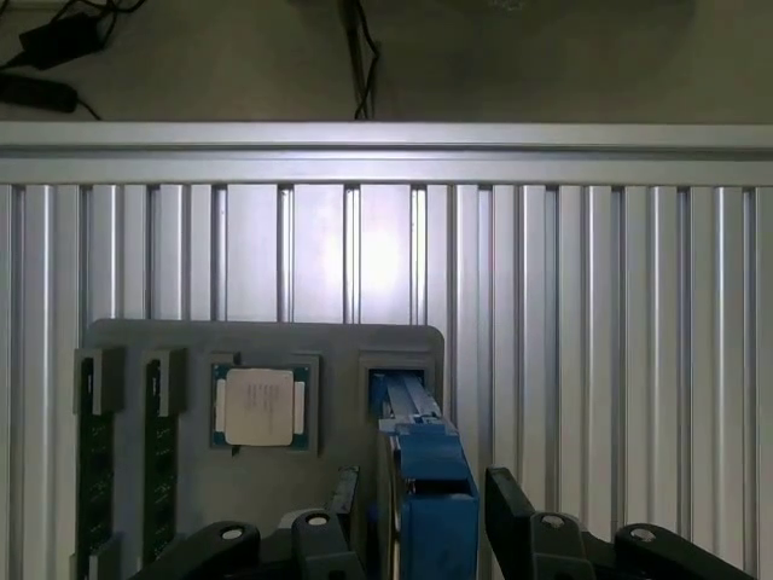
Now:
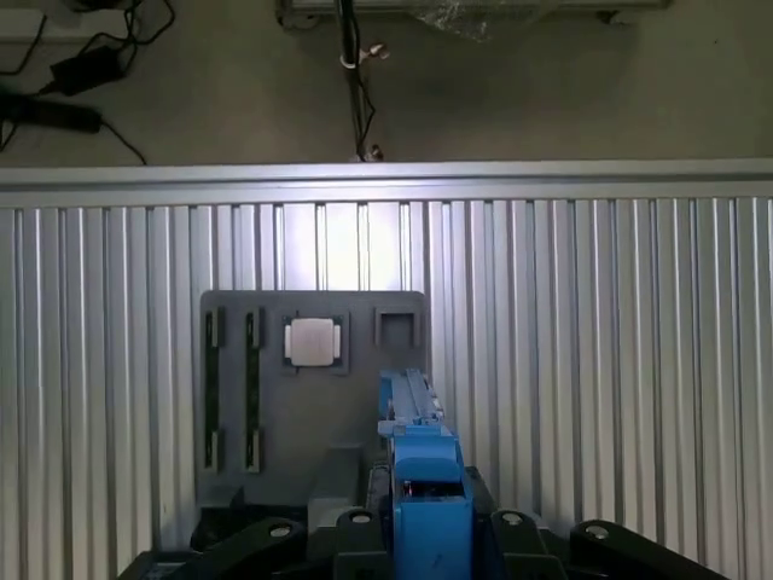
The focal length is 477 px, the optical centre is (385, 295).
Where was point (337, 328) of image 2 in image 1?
[300, 385]
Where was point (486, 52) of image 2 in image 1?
[516, 27]
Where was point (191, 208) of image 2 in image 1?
[84, 189]
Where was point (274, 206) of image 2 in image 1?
[214, 187]
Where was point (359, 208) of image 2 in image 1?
[347, 193]
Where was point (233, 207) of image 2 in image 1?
[150, 188]
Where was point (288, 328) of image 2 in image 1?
[221, 383]
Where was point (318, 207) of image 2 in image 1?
[282, 190]
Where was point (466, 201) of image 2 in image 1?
[516, 185]
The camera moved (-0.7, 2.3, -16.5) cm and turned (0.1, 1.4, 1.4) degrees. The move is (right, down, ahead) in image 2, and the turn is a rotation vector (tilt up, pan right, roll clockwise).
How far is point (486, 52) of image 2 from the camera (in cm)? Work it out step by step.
In image 1: (516, 27)
Lens distortion: small
Without the rotation = (516, 27) rotated by (-0.1, -1.4, -1.4) degrees = (497, 27)
Parallax in y = 27 - 52 = -25 px
Pixels from centre = 27 - 295 = -268 px
Depth = (focal length * move down - pixels from centre * move ahead) / parallax = (477 * 2.3 - (-268) * (-16.5)) / (-25) = (1097.1 - 4422) / (-25) = -3324.9 / (-25) = 133.0 cm
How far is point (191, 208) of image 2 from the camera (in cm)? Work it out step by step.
In image 1: (84, 189)
Lens distortion: small
Without the rotation = (84, 189) rotated by (-0.1, -1.4, -1.4) degrees = (65, 196)
Parallax in x = 65 - 191 = -126 px
Pixels from centre = 65 - 385 = -320 px
Depth = (focal length * move right - pixels from centre * move ahead) / parallax = (477 * (-0.7) - (-320) * (-16.5)) / (-126) = (-333.9 - 5280) / (-126) = -5613.9 / (-126) = 44.6 cm
